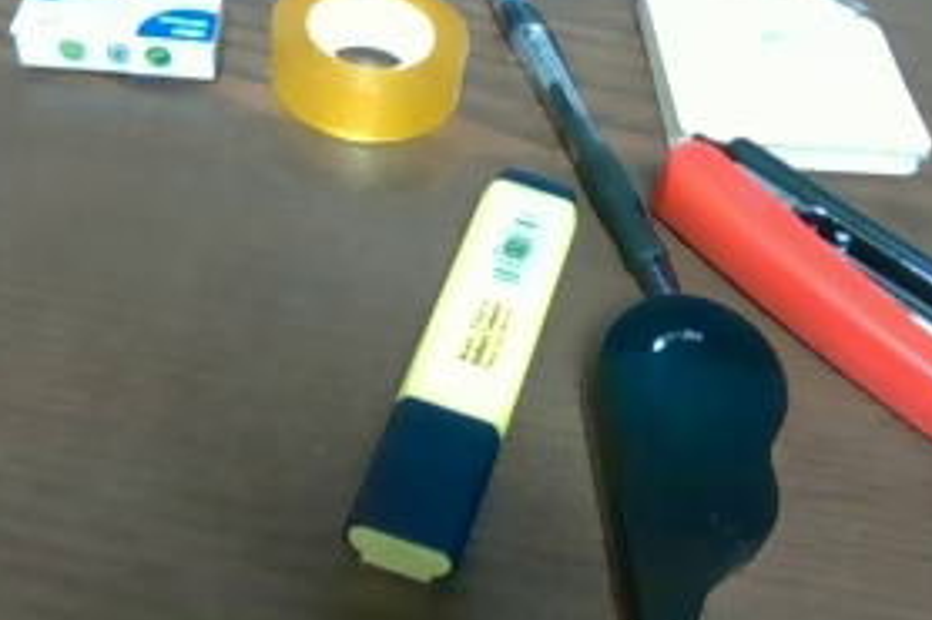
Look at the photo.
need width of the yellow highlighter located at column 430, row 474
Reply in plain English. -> The breadth of the yellow highlighter located at column 430, row 474 is about 1.0 in.
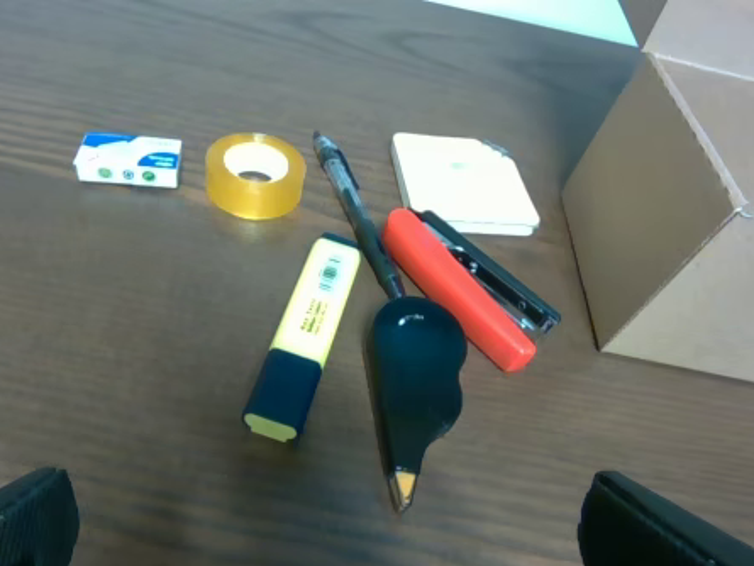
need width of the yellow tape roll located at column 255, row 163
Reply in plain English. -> The breadth of the yellow tape roll located at column 255, row 163 is about 2.1 in.
